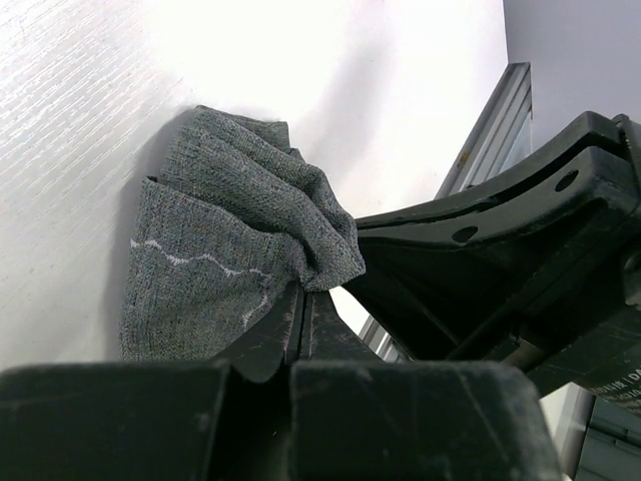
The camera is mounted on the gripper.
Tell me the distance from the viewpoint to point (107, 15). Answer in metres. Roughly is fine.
around 0.13 metres

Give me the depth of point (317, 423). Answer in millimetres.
around 31 millimetres

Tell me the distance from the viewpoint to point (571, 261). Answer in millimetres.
around 106 millimetres

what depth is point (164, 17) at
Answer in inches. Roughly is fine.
around 6 inches

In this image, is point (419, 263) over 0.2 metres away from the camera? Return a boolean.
false

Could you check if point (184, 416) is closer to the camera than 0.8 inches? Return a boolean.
false

